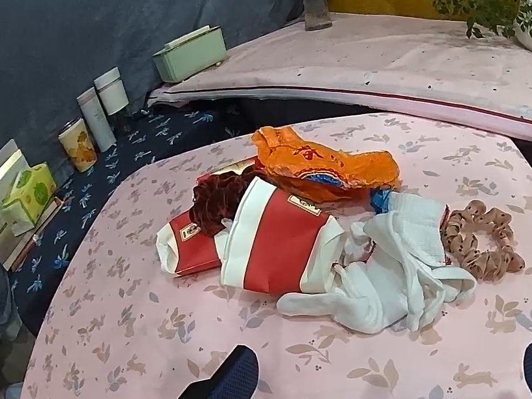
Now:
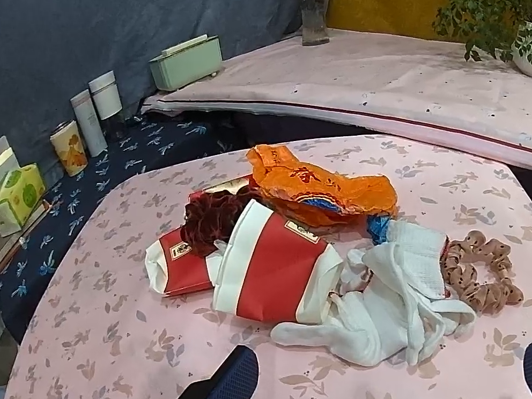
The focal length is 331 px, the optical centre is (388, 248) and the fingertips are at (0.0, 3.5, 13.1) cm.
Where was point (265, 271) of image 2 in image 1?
[270, 245]
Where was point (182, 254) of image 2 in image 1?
[191, 235]
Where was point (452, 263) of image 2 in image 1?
[453, 231]
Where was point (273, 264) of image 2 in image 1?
[277, 237]
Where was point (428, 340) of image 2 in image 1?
[428, 306]
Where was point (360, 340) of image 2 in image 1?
[361, 307]
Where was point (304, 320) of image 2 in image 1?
[308, 289]
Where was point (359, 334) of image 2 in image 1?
[360, 301]
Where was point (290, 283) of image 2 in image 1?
[294, 255]
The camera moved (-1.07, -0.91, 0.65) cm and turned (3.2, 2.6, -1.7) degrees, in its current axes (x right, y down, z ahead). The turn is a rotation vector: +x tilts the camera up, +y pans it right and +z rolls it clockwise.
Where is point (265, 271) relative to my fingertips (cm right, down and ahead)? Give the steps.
Same point in image 1: (270, 245)
Lens distortion: small
With the camera's turn undone = (270, 245) rotated by (-3.2, -2.6, 1.7) degrees = (253, 260)
Parallax in x = 253 − 265 = -12 px
Pixels from centre = 253 − 388 = -135 px
Depth = (focal length × move right − pixels from centre × move ahead) / parallax = (331 × (-1.07) − (-135) × 0.65) / (-12) = (-354.17 − (-87.75)) / (-12) = -266.42 / (-12) = 22.2 cm
Right of the camera ≈ -8.6 cm
Down from the camera ≈ 1.6 cm
Offset = (right, down, depth) − fingertips = (-8.6, 1.6, 22.2) − (0.0, 3.5, 13.1) = (-8.6, -1.9, 9.1) cm
Between the fingers? no
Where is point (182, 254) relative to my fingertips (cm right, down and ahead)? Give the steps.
Same point in image 1: (191, 235)
Lens distortion: too large to triangulate
Estimated depth ≈ 27.2 cm
Right of the camera ≈ -19.7 cm
Down from the camera ≈ 0.6 cm
Offset = (right, down, depth) − fingertips = (-19.7, 0.6, 27.2) − (0.0, 3.5, 13.1) = (-19.7, -2.9, 14.1) cm
Between the fingers? no
